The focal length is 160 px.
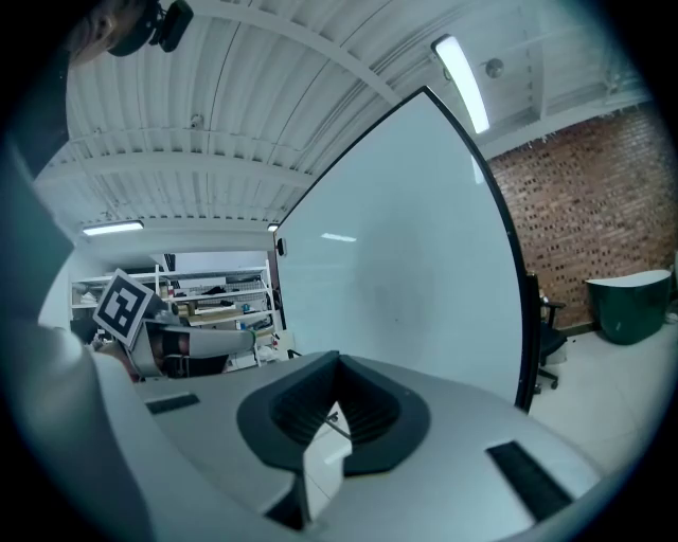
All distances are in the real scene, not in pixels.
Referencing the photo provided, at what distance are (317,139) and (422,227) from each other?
193.0 centimetres

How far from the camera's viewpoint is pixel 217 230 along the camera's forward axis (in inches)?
104.14

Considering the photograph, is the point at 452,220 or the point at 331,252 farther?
the point at 331,252

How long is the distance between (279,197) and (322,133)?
136.2 cm

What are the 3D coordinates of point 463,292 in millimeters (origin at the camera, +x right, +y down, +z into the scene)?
(273, 51, 296)

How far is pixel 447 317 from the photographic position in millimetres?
323

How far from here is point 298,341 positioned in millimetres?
922

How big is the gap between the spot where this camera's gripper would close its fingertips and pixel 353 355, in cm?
53.4

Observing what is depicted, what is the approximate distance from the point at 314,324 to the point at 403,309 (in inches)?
19.28

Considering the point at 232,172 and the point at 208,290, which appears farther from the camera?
the point at 208,290

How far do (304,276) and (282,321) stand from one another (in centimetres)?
50.6

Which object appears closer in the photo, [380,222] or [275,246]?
[380,222]

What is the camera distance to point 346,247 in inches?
22.30

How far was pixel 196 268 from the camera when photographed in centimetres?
317.4

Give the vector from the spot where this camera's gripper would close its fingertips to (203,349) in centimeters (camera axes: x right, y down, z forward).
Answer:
(-13.8, 3.4, 2.5)

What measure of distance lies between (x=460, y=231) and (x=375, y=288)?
0.912 ft

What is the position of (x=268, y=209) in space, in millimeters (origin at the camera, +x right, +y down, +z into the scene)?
(-1333, -1150, 2795)

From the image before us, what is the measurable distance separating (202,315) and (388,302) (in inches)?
112.24

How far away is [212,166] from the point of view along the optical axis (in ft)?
4.497

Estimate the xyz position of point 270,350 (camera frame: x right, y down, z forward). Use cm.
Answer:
(-117.3, 140.8, 246.7)

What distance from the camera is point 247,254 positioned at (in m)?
3.879

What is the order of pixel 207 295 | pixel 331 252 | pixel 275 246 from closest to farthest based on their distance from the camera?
1. pixel 331 252
2. pixel 275 246
3. pixel 207 295

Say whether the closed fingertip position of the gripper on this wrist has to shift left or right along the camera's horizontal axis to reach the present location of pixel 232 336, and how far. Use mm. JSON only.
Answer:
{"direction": "left", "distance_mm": 117}

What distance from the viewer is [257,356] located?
218.6 centimetres

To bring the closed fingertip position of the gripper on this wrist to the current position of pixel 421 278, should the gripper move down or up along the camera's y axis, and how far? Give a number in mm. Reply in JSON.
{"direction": "up", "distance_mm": 29}

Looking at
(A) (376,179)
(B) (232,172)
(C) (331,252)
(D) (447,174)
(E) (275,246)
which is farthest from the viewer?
(B) (232,172)

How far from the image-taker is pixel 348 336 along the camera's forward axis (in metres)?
0.581
